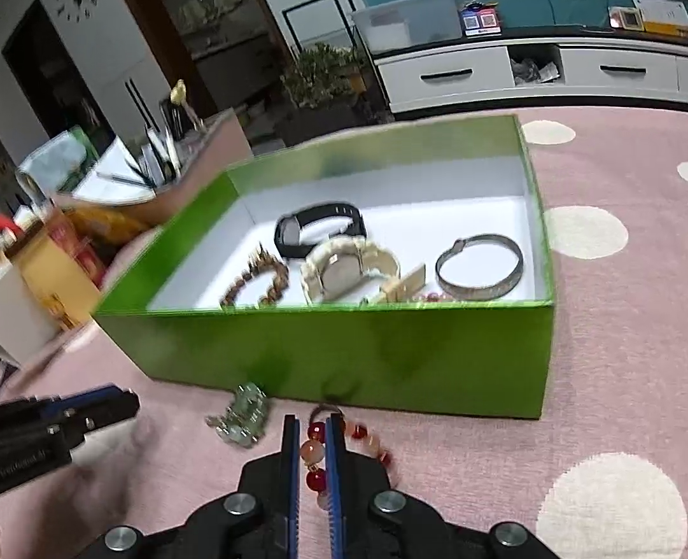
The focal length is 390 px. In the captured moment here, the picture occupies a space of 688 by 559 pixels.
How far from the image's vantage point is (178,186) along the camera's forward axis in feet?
1.509

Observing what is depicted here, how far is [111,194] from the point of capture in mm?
428

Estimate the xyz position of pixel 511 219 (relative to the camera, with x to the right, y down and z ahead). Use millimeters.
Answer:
(127, -48, 278)

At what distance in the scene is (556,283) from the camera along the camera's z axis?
0.715 ft

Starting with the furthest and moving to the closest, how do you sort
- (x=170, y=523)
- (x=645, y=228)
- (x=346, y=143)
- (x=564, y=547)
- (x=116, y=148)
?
(x=116, y=148) > (x=346, y=143) > (x=645, y=228) > (x=170, y=523) > (x=564, y=547)

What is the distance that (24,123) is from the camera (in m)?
2.524

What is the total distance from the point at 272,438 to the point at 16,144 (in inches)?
155.17

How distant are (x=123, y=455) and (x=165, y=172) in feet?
1.274

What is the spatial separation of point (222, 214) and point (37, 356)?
285 mm

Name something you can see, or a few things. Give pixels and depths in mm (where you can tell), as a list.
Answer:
- pink dotted cloth (669, 422)
- cream watch (352, 267): 260 mm
- metal bangle (479, 267)

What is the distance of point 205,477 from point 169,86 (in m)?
2.788

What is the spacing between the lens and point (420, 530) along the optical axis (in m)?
0.063

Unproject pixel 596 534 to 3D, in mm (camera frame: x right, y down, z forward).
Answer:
(105, 96, 107)

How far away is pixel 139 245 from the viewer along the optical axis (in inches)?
18.11

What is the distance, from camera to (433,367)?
0.507 ft

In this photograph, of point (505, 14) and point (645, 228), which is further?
point (505, 14)

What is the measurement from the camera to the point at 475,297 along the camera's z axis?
22.7 centimetres

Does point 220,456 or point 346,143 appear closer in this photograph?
point 220,456
